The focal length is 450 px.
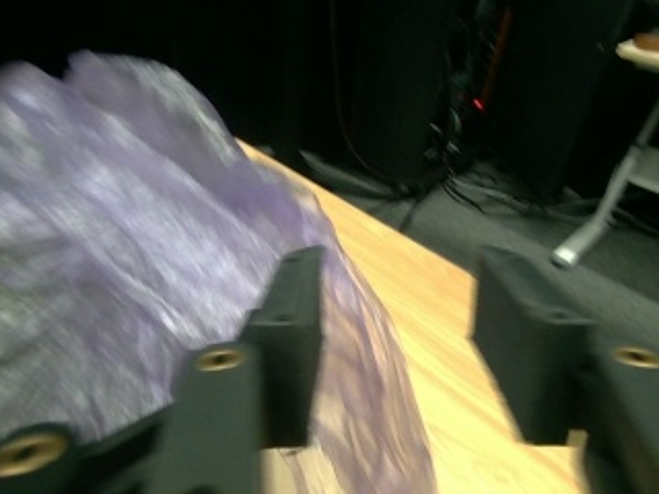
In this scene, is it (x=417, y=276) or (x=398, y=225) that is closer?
(x=417, y=276)

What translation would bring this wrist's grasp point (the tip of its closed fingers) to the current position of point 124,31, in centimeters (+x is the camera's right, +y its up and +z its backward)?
(-61.1, 63.4, -122.7)

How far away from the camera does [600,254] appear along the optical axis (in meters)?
1.678

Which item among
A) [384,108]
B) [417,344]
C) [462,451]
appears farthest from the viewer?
[384,108]

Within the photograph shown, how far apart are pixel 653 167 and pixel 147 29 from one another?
180.1 centimetres

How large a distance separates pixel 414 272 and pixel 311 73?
1298 millimetres

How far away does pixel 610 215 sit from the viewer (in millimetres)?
1817

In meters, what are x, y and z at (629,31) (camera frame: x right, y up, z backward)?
(0.938, 0.675, -1.331)

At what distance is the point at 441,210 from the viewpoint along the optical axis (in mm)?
1839

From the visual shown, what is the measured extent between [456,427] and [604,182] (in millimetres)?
1793

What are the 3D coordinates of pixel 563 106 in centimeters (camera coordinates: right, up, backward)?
(83.7, 50.5, -154.2)

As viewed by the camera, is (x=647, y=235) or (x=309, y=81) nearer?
(x=309, y=81)

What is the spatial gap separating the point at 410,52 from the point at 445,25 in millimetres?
138

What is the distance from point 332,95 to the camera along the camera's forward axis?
1.632m

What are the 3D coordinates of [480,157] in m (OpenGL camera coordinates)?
(0.749, 0.442, -2.163)

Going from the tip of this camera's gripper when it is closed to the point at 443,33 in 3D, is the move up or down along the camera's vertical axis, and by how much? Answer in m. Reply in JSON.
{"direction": "up", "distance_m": 0.712}

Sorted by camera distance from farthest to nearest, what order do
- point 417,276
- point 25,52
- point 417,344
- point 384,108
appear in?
point 384,108 > point 25,52 > point 417,276 > point 417,344

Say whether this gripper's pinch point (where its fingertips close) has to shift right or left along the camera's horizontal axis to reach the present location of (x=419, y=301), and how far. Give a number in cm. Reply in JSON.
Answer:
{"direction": "right", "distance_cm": 7.3}

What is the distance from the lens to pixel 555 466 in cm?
31.2

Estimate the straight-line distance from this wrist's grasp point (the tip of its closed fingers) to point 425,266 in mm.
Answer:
385

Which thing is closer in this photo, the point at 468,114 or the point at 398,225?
the point at 398,225

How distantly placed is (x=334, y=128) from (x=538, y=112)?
791 mm

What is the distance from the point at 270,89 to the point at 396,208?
668 mm

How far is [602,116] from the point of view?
60.38 inches

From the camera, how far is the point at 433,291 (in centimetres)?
45.4

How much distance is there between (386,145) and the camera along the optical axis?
66.80 inches

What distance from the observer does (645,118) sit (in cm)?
154.8
